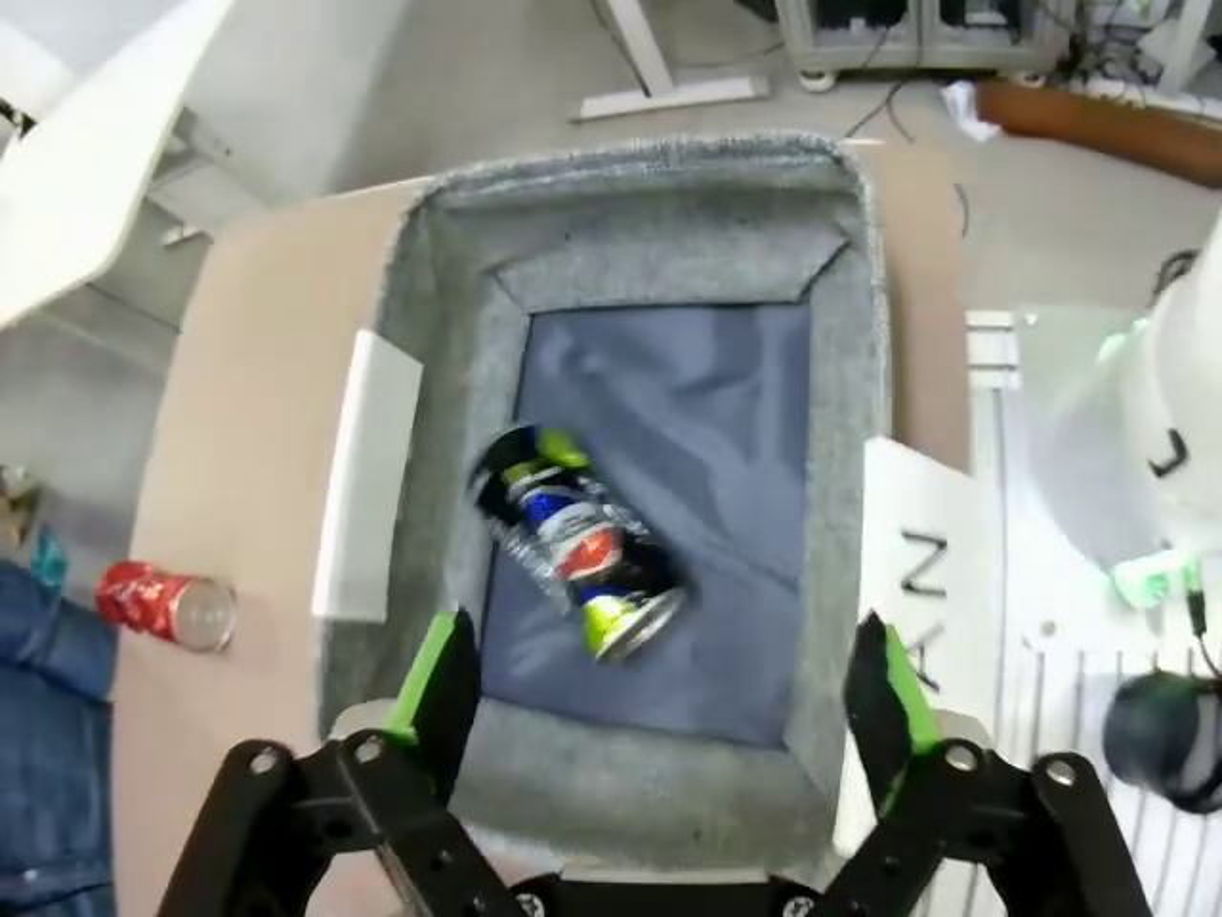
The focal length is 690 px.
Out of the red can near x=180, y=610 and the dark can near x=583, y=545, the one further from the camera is the red can.
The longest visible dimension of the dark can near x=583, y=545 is 11.4 centimetres.
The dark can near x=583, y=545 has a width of 5.0 centimetres.
